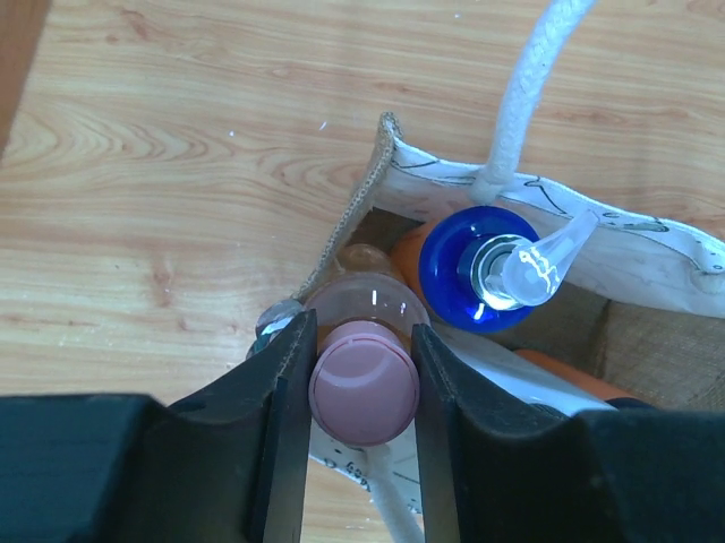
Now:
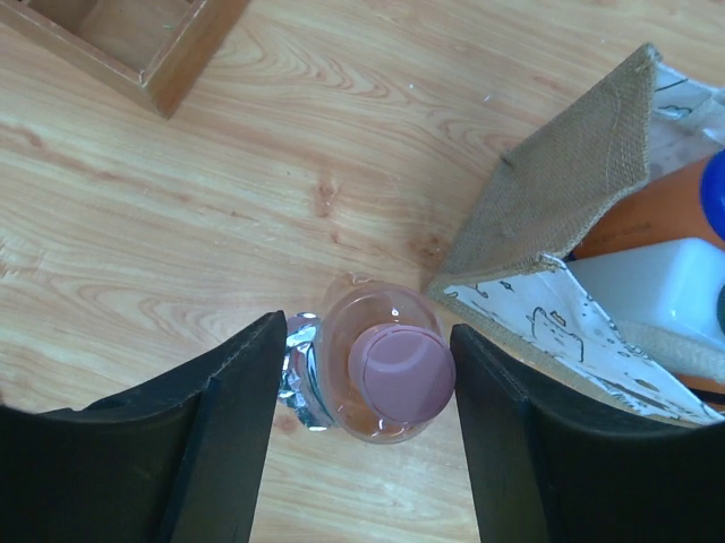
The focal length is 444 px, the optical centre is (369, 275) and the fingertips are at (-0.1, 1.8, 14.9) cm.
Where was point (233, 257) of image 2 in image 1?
[82, 367]
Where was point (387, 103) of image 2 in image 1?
[209, 161]
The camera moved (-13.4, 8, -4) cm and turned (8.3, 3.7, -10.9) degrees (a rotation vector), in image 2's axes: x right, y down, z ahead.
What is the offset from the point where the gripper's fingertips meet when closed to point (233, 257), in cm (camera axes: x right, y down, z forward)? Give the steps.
Same point in image 1: (82, 367)
Lens distortion: small
With the camera's turn undone = (82, 367) rotated by (-8.3, -3.7, 10.9) degrees = (9, 378)
Shift in x = 9 - 233 = -224 px
Pixels from centre = 9 - 369 = -360 px
Depth = (focal length * move right - pixels from centre * move ahead) / shift = (444 * (-13.4) - (-360) * (-4)) / (-224) = (-5949.6 - 1440) / (-224) = -7389.6 / (-224) = 33.0 cm
Right of the camera = (x - centre x) * depth / focal length = (233 - 369) * 33.0 / 444 = -10.1 cm
Down from the camera = (y - centre y) * depth / focal length = (257 - 275) * 33.0 / 444 = -1.3 cm
From the fingertips = (right, down, depth) - fingertips = (-10.1, -1.3, 33.0) - (-0.1, 1.8, 14.9) = (-10.0, -3.1, 18.1) cm
Between the fingers? no
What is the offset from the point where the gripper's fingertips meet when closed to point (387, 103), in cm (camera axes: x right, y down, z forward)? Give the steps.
Same point in image 1: (209, 161)
Lens distortion: small
With the camera's turn undone = (209, 161) rotated by (-8.3, -3.7, 10.9) degrees = (200, 195)
Shift in x = 200 - 387 = -187 px
Pixels from centre = 200 - 369 = -169 px
Depth = (focal length * move right - pixels from centre * move ahead) / shift = (444 * (-13.4) - (-169) * (-4)) / (-187) = (-5949.6 - 676) / (-187) = -6625.6 / (-187) = 35.4 cm
Right of the camera ≈ 1.5 cm
Down from the camera ≈ -13.9 cm
From the fingertips = (right, down, depth) - fingertips = (1.5, -13.9, 35.4) - (-0.1, 1.8, 14.9) = (1.6, -15.7, 20.5) cm
Between the fingers? no
